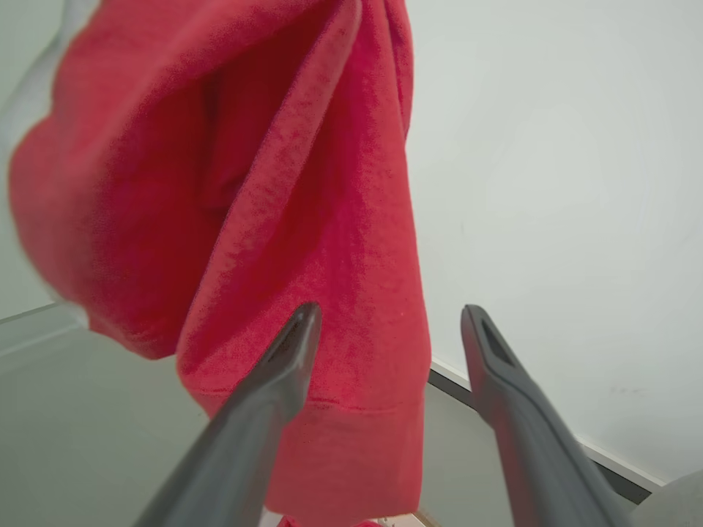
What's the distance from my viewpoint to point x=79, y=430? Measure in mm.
641 mm
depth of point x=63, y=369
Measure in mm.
776 mm
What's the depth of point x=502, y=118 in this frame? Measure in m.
0.569 m
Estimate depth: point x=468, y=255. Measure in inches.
26.1 in
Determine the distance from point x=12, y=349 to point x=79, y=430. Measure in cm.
28.3 cm
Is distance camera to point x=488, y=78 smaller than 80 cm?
yes
